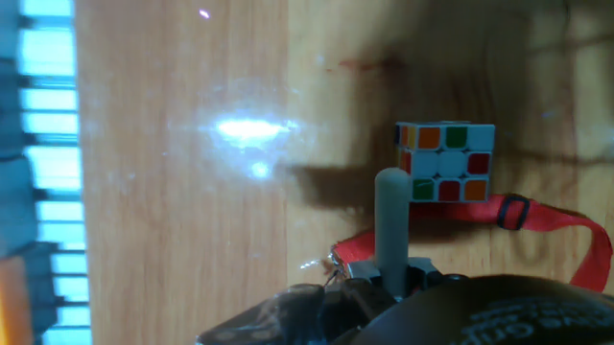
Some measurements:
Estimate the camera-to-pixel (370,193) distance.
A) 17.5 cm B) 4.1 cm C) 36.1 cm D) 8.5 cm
C
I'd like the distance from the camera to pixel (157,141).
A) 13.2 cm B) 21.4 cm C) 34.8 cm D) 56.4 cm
C
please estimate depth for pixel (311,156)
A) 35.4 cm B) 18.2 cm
A
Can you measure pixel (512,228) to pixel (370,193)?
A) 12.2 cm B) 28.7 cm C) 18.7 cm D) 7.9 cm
A
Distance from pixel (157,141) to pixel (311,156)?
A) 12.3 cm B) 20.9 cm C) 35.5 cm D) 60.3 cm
A
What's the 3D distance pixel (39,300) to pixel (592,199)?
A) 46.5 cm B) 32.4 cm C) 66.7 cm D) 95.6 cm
A
